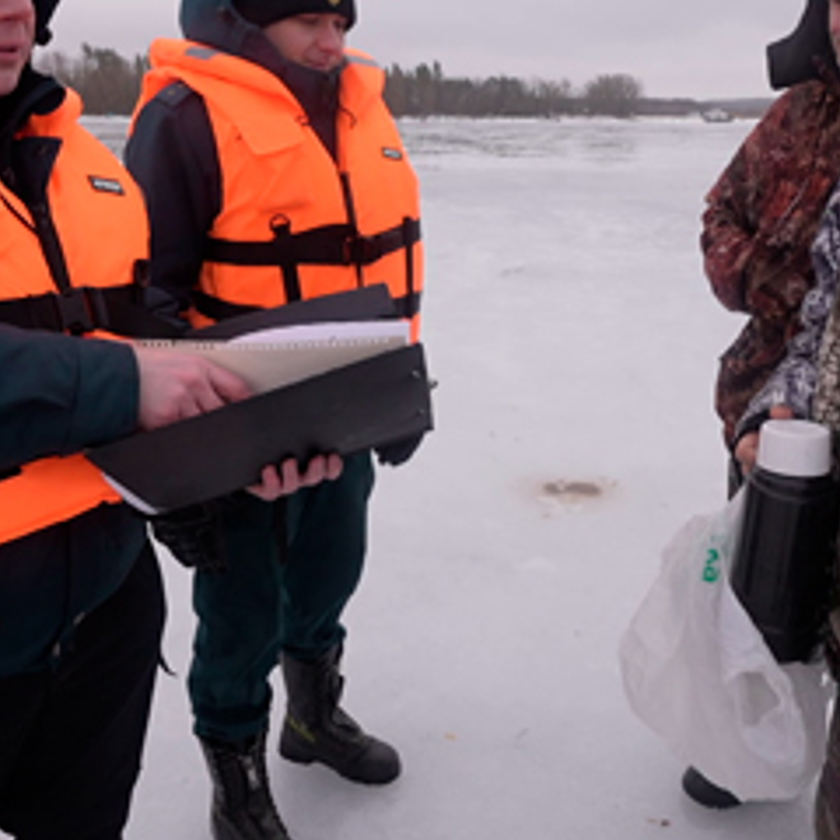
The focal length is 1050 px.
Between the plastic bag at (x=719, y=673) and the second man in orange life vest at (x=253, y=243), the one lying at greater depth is the second man in orange life vest.
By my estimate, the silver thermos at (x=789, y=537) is 1.17 m from the camera.
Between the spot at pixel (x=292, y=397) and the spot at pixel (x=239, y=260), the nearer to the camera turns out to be the spot at pixel (x=292, y=397).
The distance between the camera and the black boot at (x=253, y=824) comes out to 1.64 m.
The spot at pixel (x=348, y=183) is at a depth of 1.75 m.
